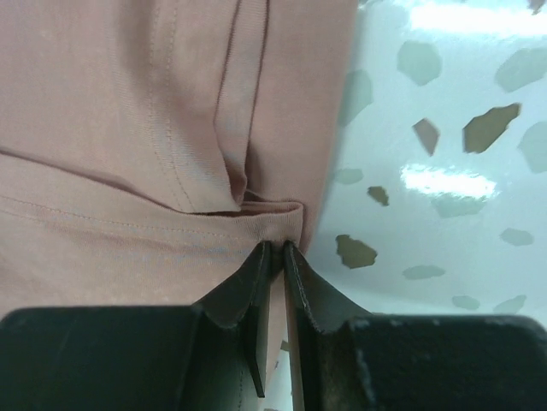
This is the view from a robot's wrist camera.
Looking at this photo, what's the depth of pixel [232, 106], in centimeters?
12.1 cm

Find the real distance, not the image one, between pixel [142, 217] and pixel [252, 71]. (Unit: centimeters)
8.0 cm

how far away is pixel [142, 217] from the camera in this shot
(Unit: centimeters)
15.0 cm

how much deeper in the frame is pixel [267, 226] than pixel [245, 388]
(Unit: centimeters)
6.3 cm

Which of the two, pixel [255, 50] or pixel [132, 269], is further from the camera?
Pixel [132, 269]

